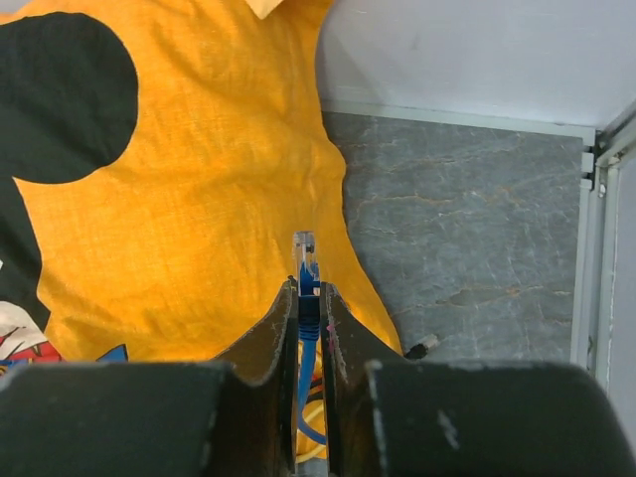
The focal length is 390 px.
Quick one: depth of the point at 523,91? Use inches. approximately 14.8 in
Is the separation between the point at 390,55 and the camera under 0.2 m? no
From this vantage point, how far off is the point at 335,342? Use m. approximately 0.088 m
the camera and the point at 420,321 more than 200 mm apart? yes
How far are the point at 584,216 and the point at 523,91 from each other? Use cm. approximately 13.5 cm
